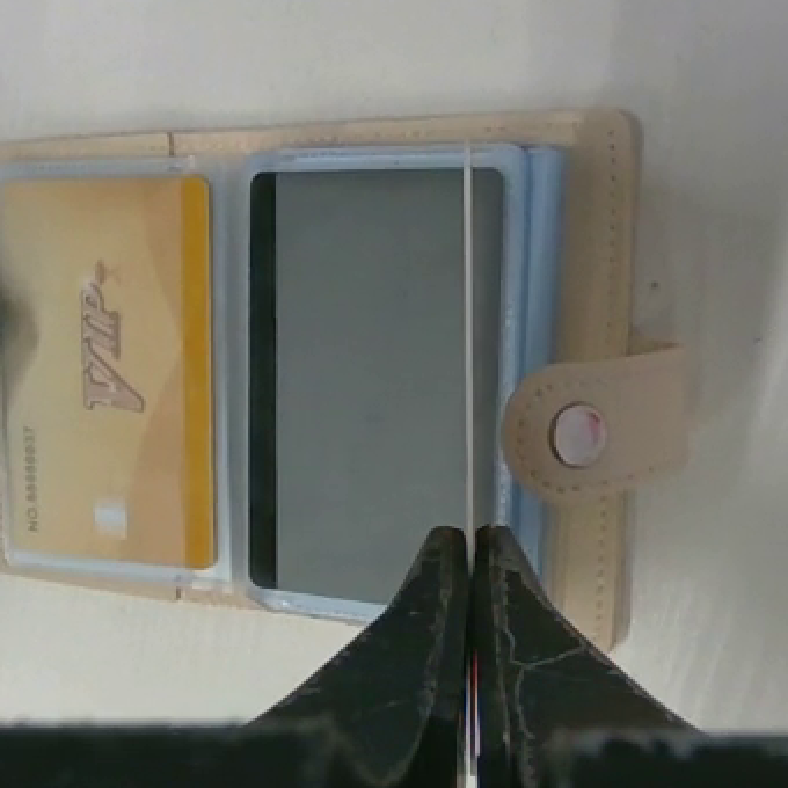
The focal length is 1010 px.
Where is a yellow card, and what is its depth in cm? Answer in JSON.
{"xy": [100, 237], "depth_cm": 22.3}
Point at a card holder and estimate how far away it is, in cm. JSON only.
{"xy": [209, 230], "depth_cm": 21.4}
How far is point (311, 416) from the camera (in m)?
0.205
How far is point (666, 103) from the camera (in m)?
0.183
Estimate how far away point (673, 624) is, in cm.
19.4
